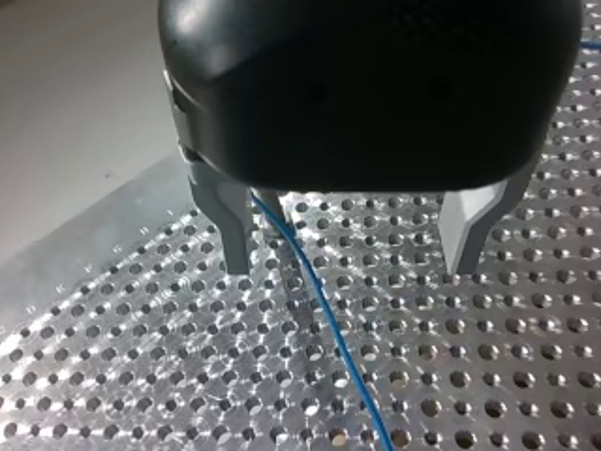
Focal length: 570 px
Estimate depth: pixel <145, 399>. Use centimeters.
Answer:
roughly 29.2 cm
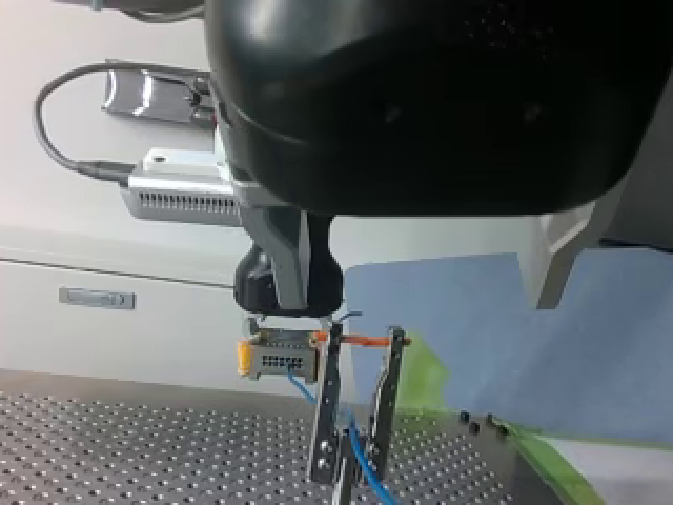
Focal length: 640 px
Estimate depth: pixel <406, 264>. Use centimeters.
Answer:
roughly 110.7 cm
